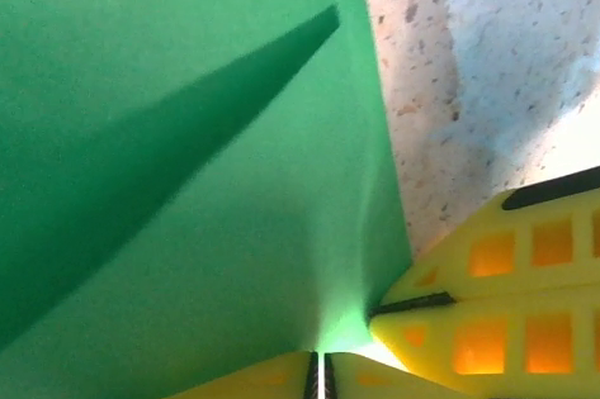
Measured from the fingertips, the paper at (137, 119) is 60 mm away.
